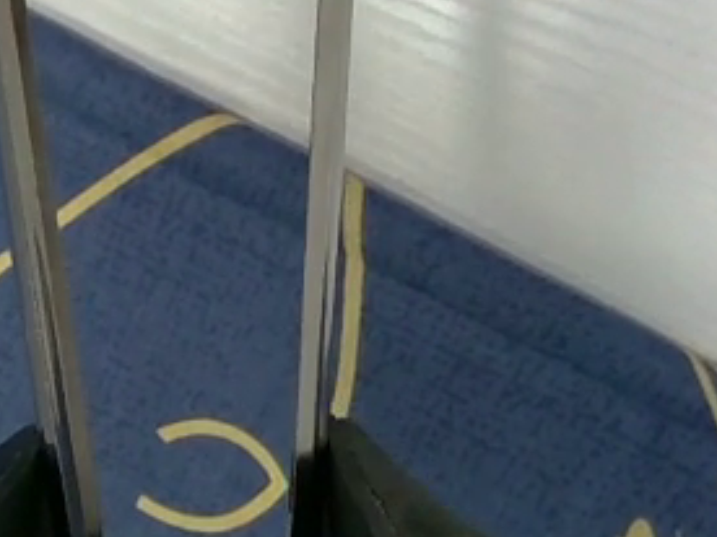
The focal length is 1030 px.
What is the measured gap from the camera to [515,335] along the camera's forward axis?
0.681ft

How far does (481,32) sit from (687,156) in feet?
0.14

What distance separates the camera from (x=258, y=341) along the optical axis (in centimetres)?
22.3

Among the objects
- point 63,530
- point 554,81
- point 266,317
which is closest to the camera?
point 63,530

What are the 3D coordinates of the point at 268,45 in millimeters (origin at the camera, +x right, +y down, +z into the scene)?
(-19, -46, 212)

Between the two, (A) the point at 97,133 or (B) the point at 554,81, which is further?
(A) the point at 97,133

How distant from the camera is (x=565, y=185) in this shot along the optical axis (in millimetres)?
202

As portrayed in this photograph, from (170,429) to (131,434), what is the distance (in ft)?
0.04

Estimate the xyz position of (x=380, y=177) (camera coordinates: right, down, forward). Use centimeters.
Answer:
(0.4, -1.8, 21.1)

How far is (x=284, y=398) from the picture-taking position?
224 millimetres

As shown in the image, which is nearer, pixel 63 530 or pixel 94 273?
pixel 63 530

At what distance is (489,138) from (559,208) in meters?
0.02

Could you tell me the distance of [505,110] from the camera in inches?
7.97

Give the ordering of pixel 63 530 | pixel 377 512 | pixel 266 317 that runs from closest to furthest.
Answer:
pixel 377 512 → pixel 63 530 → pixel 266 317

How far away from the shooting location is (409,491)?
111 mm

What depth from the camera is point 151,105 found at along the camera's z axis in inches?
8.62

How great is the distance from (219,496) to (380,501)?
13.4cm

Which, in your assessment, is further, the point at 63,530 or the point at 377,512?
the point at 63,530

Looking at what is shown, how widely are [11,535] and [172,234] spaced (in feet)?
0.43

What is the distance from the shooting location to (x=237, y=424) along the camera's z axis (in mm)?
228

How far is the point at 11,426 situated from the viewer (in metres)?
0.24

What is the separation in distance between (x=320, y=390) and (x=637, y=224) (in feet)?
0.23

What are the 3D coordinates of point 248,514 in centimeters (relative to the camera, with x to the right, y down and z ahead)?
(-2.5, 5.6, 23.1)
